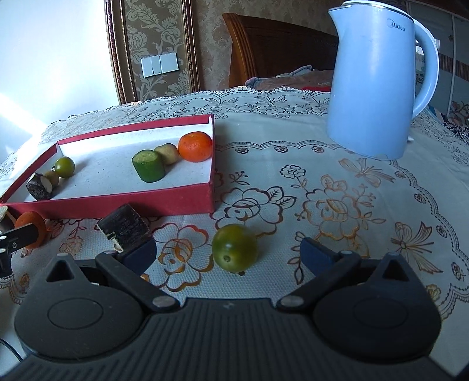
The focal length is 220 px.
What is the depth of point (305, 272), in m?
0.14
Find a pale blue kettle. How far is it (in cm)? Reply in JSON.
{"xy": [378, 79], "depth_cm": 21.5}
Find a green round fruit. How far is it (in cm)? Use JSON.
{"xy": [234, 248], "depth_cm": 13.6}
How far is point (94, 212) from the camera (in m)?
0.19
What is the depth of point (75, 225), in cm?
19.2
